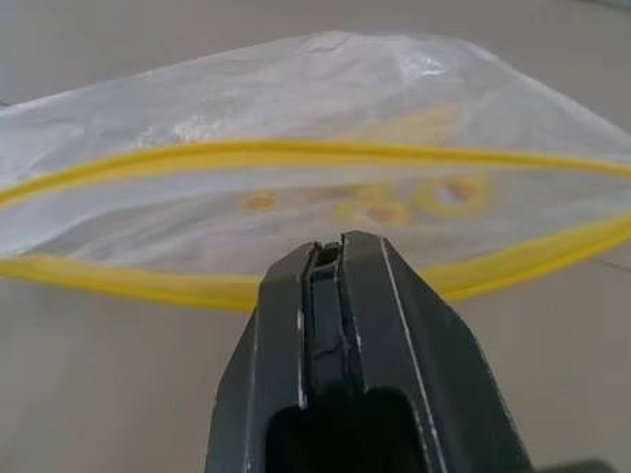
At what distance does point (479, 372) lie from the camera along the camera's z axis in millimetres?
66

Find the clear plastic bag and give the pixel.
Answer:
[258, 144]

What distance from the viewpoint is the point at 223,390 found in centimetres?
6.8

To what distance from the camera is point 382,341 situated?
0.065 m

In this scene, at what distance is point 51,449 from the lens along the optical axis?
0.131 m

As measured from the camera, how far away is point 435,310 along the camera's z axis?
0.072 meters

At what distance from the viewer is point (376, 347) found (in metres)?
0.065

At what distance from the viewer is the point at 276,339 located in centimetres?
7.0

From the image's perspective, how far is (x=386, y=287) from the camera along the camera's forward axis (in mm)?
72
